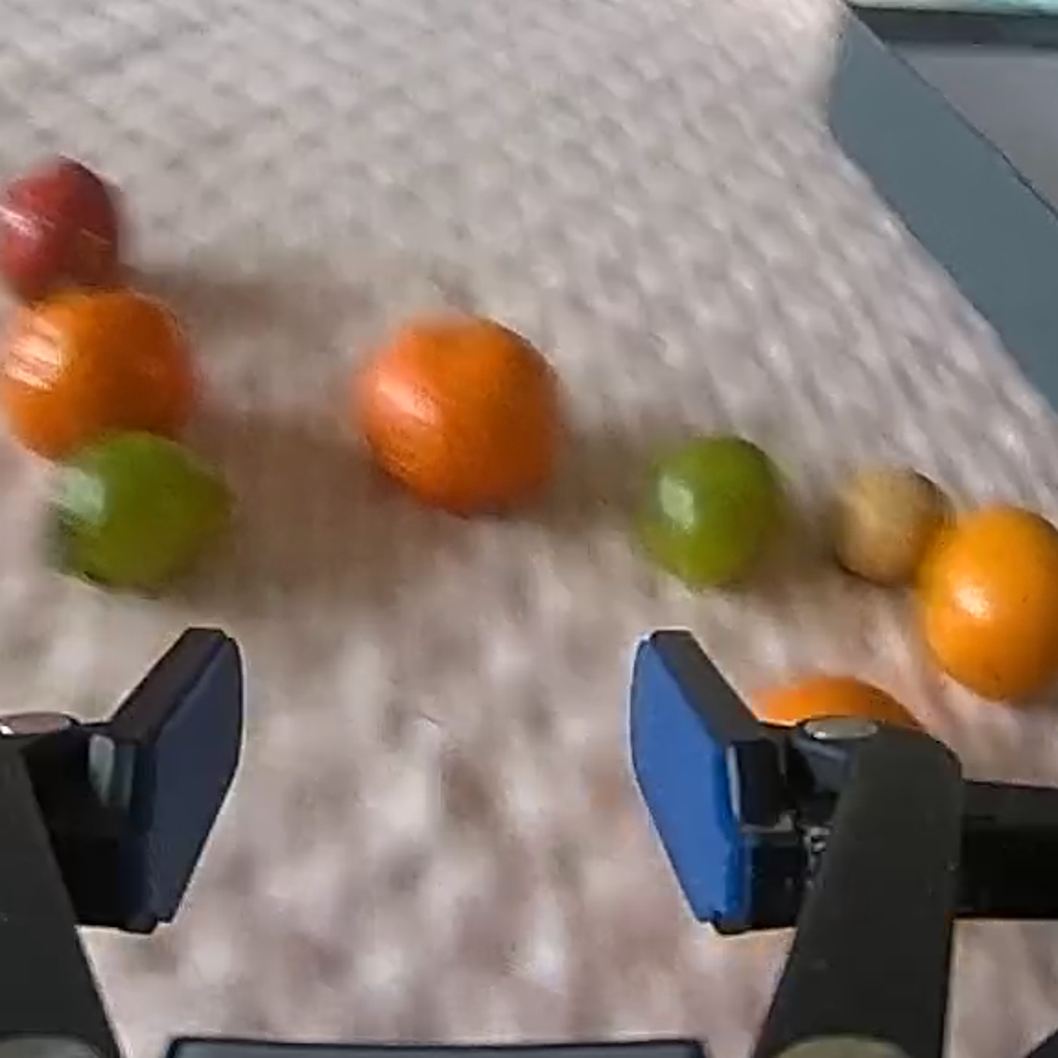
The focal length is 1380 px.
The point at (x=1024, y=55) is 2.8 centimeters above the table.
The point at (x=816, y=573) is 0.0 centimeters above the table.
